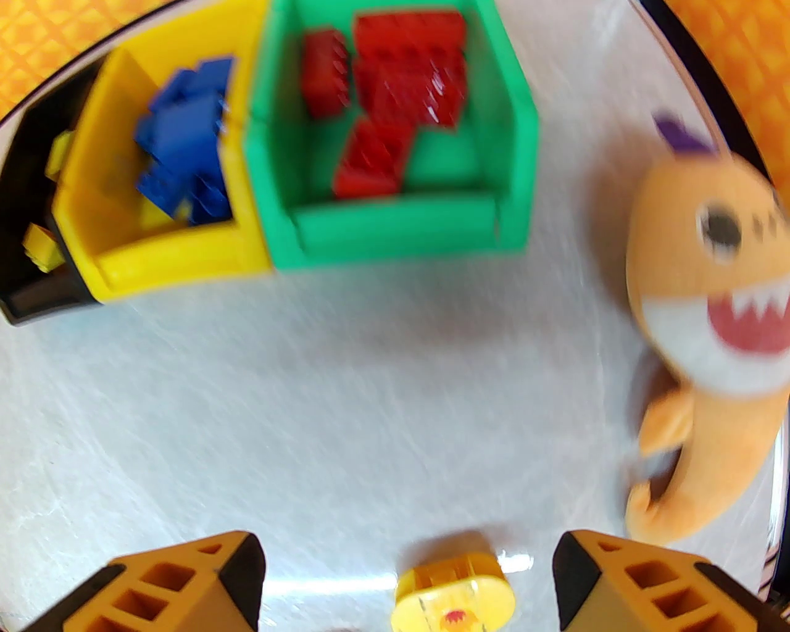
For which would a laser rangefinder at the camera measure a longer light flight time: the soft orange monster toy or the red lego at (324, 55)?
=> the red lego
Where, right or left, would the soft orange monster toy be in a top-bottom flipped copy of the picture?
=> right
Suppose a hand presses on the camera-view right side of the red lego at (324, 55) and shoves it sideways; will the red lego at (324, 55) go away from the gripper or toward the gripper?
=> away from the gripper
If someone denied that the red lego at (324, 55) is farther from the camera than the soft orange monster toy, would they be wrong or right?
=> wrong
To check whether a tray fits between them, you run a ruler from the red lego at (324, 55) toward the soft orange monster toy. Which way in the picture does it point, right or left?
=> right
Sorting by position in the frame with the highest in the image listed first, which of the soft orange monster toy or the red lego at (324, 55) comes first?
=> the red lego
